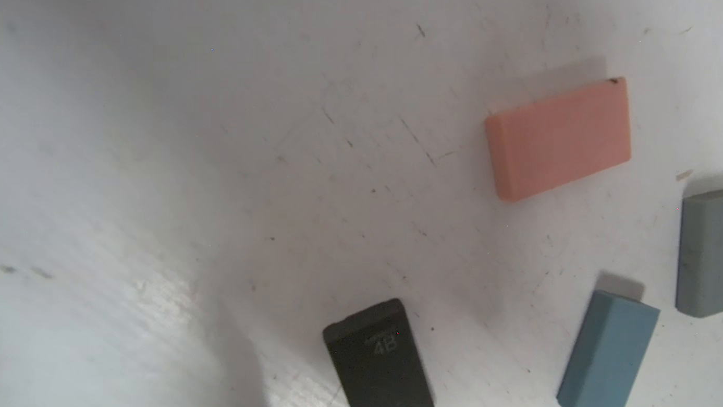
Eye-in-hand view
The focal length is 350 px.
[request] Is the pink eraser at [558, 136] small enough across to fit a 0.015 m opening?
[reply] no
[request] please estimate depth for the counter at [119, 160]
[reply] approx. 0.086 m
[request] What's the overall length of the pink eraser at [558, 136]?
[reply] approx. 0.046 m
